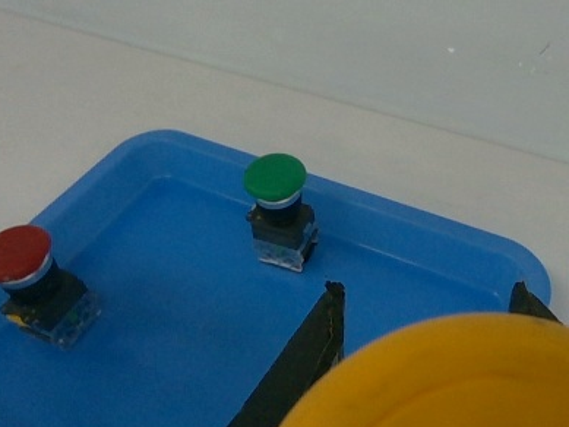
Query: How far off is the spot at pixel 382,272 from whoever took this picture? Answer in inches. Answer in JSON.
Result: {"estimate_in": 15.1}
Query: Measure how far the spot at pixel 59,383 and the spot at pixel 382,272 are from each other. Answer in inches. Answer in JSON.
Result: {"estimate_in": 8.0}
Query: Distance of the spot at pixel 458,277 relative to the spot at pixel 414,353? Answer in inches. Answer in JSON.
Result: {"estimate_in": 12.5}
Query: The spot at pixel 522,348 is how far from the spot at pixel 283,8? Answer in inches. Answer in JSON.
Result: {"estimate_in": 20.1}
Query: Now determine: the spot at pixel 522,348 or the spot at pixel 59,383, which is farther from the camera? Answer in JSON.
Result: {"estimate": "spot at pixel 59,383"}
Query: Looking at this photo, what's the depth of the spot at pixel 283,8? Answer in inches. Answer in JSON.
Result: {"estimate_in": 21.1}
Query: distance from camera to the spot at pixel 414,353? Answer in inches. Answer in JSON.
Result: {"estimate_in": 2.8}
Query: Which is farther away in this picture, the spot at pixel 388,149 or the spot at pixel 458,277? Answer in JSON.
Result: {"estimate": "spot at pixel 388,149"}
